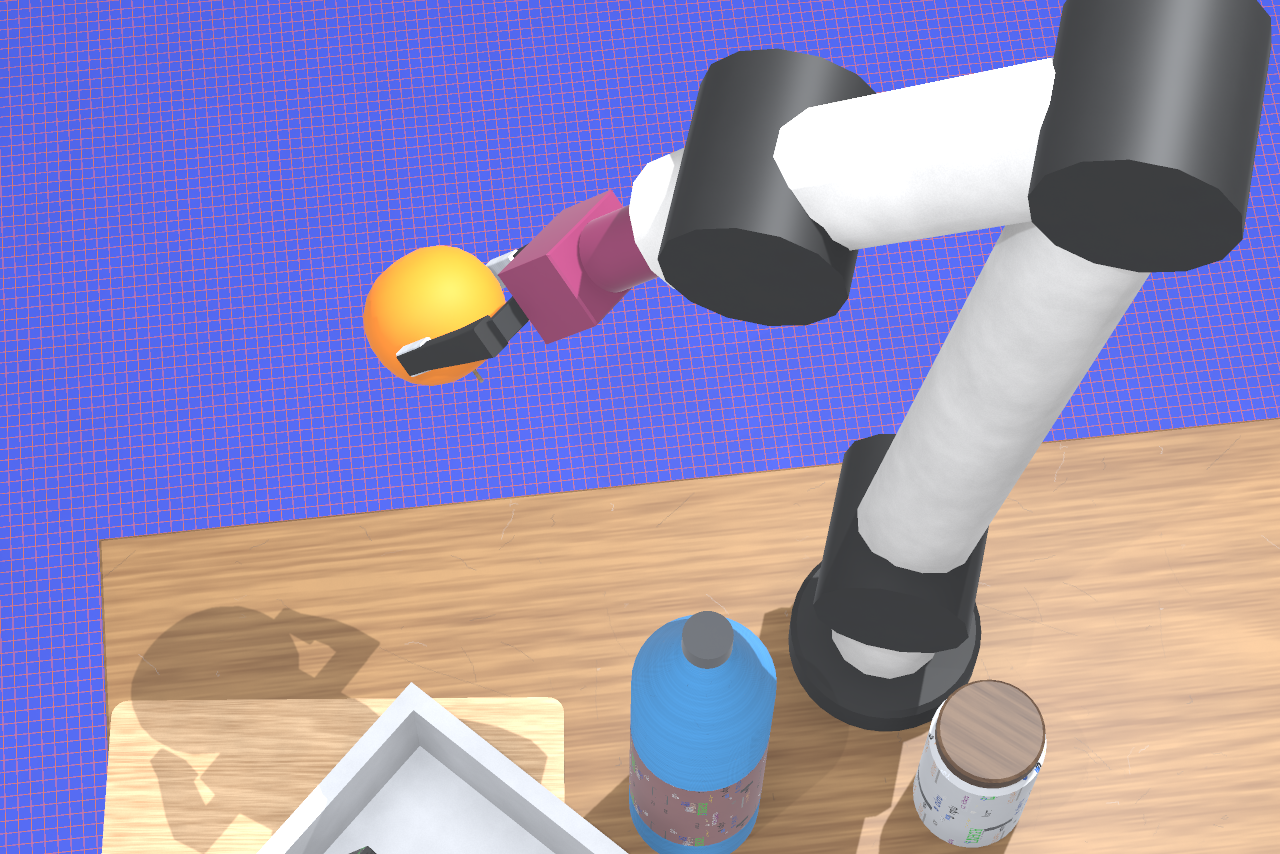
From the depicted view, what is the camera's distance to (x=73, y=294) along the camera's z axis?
2.872m

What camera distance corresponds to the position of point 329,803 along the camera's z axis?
6.194ft

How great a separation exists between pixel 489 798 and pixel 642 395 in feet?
3.027

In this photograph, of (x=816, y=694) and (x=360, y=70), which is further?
(x=360, y=70)

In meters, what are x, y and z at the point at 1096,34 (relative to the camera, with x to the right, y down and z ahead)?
(0.210, -0.180, 1.338)

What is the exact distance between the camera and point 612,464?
279.9 cm

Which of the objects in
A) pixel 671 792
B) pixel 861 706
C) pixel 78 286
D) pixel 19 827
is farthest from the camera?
pixel 78 286

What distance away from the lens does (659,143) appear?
2.952 metres

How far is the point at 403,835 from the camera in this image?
76.92 inches

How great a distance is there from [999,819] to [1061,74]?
696mm

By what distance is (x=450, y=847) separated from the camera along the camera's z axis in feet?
6.399

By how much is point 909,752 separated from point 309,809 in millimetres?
411

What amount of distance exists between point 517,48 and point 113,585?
1.114m

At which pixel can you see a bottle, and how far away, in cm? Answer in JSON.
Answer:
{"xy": [699, 734], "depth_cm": 173.3}

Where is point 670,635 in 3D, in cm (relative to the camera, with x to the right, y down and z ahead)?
(1.8, 12.4, 173.9)

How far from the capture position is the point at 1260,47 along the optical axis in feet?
4.423

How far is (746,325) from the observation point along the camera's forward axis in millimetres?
2865

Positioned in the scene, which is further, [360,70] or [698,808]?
[360,70]
